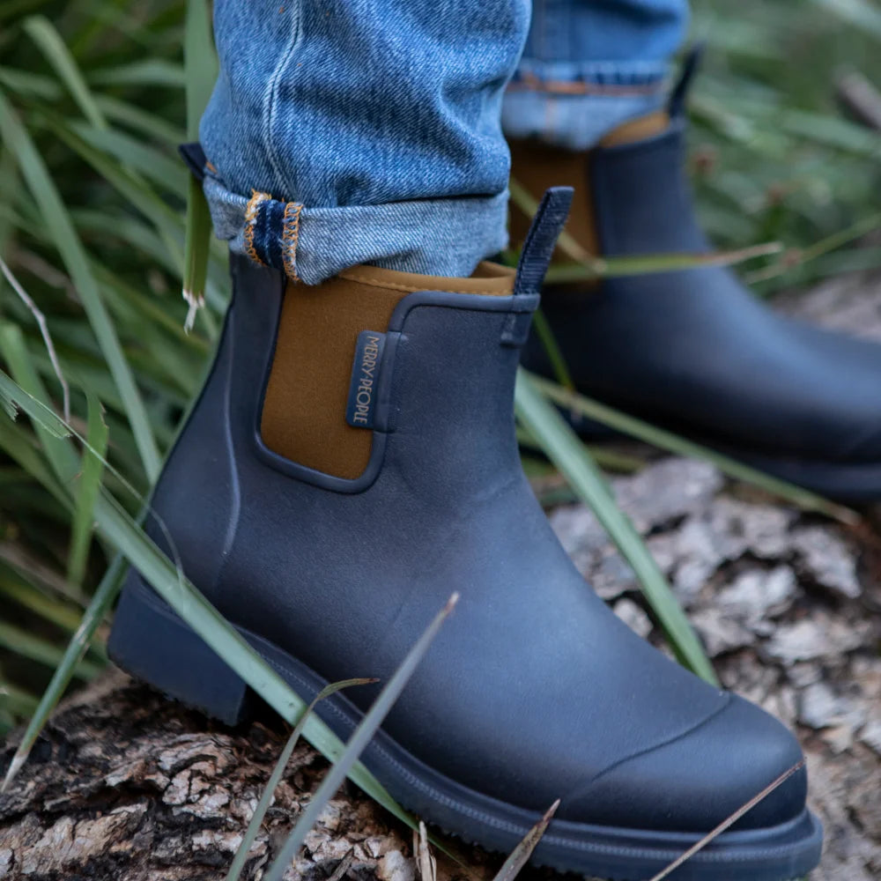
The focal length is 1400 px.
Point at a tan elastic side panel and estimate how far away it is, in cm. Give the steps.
Pixel: (332, 357)
Endpoints: (270, 448), (404, 272)
Size in the image = √((404 - 270)² + (448 - 272)²) = 221 px
Actual size ≈ 8.5 cm
Depth = focal length × actual size / size in the image = 1400 × 8.5 / 221 = 53.8 cm
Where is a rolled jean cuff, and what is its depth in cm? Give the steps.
Pixel: (360, 233)
Endpoints: (215, 227), (506, 238)
Size in the image = √((506 - 215)² + (238 - 227)²) = 291 px
Actual size ≈ 10.6 cm
Depth = focal length × actual size / size in the image = 1400 × 10.6 / 291 = 51.0 cm
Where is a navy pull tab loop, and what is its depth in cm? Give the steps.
Pixel: (536, 261)
Endpoints: (510, 344), (559, 187)
Size in the image = √((559 - 510)² + (344 - 187)²) = 164 px
Actual size ≈ 6.3 cm
Depth = focal length × actual size / size in the image = 1400 × 6.3 / 164 = 53.8 cm
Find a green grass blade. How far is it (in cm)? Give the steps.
Pixel: (694, 452)
Endpoints: (530, 378), (858, 521)
Size in the image = √((858 - 530)² + (521 - 378)²) = 358 px
Actual size ≈ 19.1 cm
Depth = focal length × actual size / size in the image = 1400 × 19.1 / 358 = 74.7 cm
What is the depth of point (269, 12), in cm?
49.5
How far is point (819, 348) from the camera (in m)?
0.792
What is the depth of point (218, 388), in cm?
56.9
